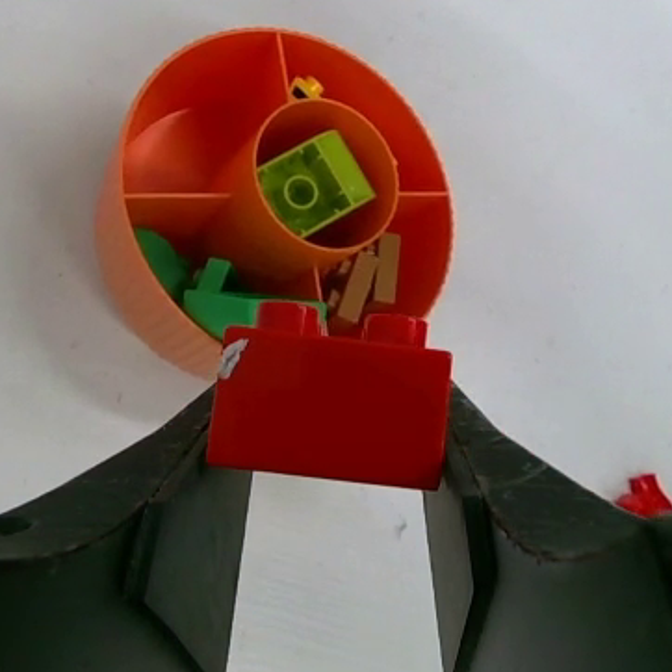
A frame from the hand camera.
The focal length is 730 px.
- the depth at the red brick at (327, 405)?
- 105 mm
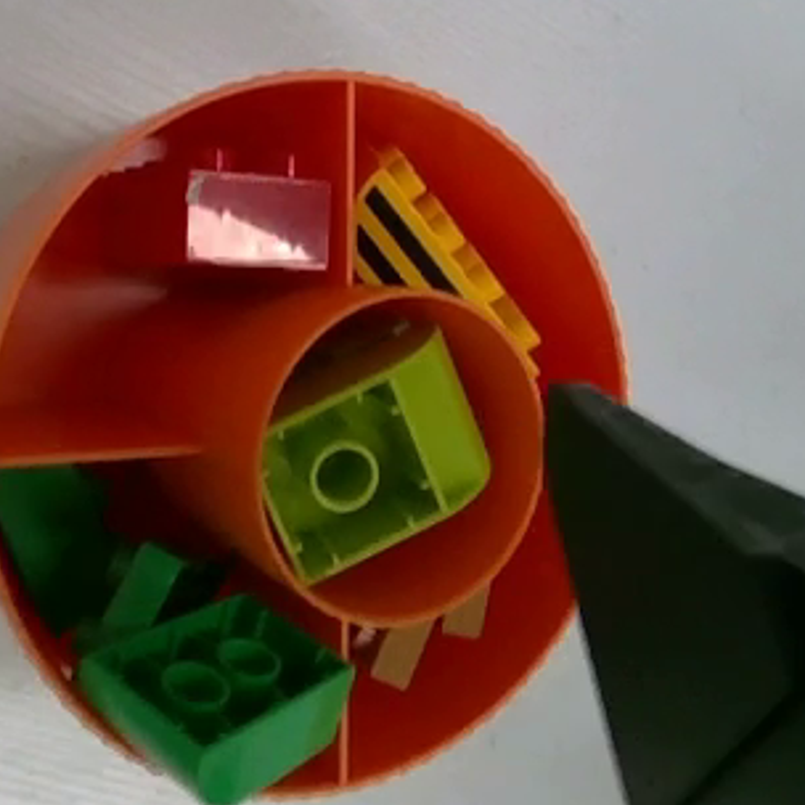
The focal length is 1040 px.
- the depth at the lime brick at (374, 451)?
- 196 mm
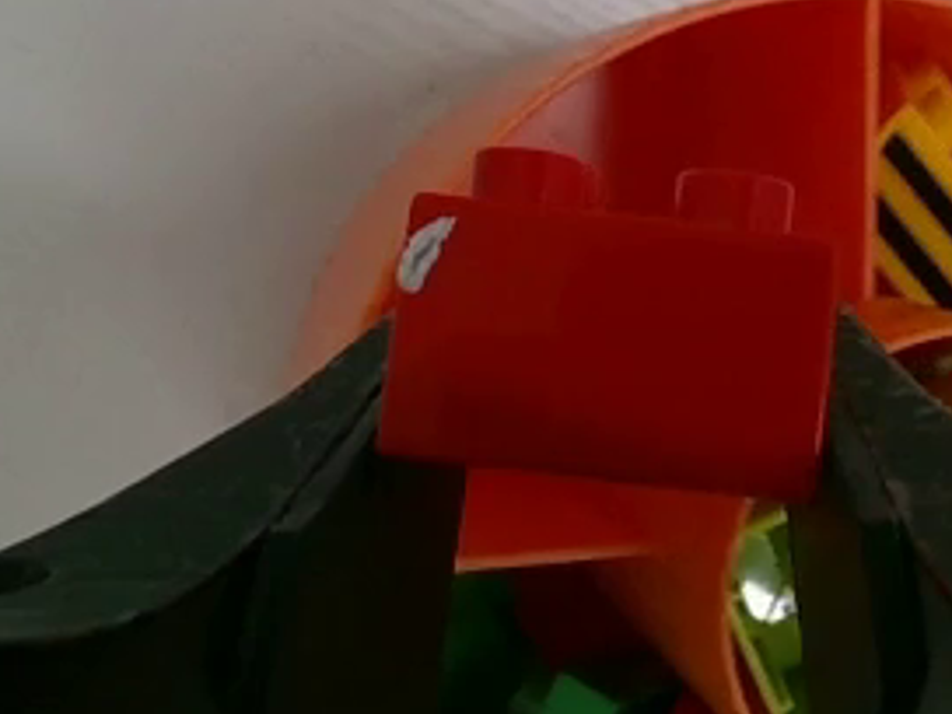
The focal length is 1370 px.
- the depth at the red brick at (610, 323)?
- 104 mm
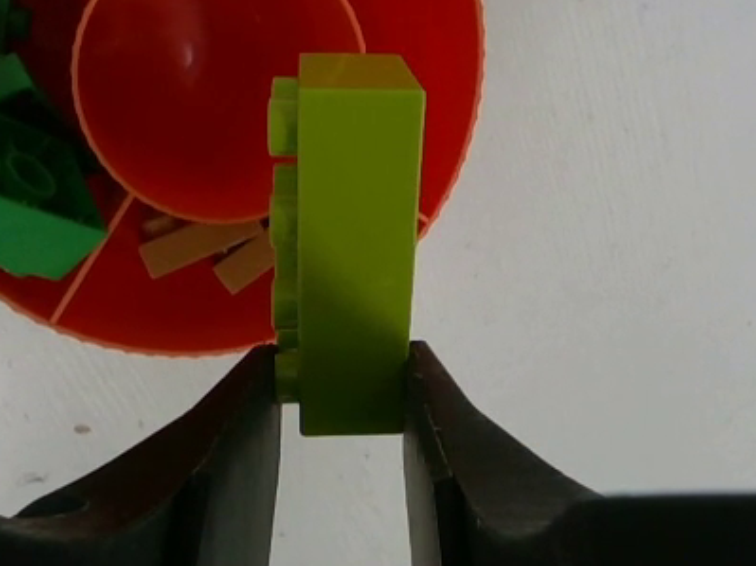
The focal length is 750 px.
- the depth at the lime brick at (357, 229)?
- 121 mm
